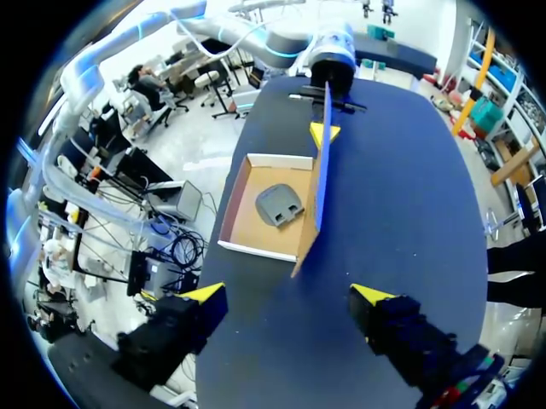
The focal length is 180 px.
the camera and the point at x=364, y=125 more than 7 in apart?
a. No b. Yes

b

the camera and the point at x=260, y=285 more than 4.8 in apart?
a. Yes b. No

a

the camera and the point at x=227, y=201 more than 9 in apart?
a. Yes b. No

a

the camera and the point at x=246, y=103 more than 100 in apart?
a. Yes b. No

b

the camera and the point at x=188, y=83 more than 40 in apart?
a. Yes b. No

a

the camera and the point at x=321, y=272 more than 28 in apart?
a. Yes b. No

b

